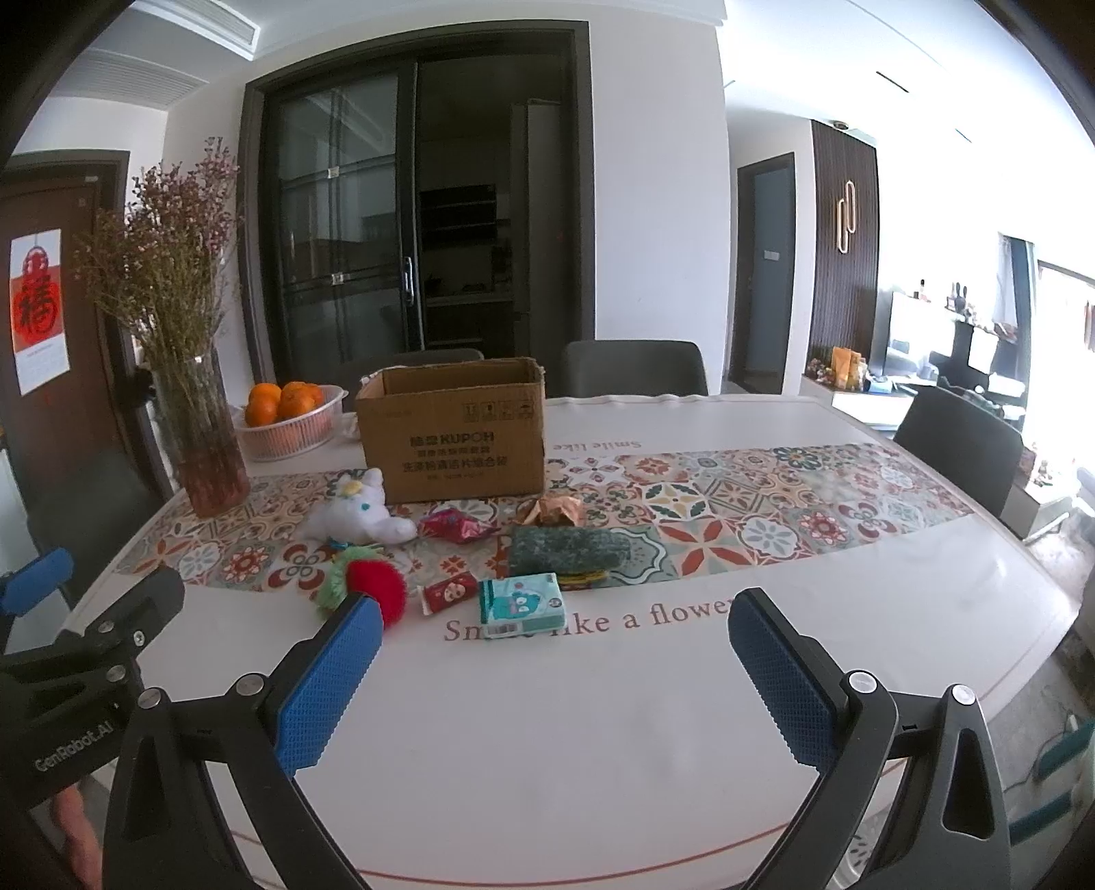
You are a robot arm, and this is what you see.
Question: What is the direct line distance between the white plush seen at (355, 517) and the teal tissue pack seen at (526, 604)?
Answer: 0.222 m.

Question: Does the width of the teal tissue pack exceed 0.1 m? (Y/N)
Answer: N.

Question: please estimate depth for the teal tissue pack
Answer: 0.347 m.

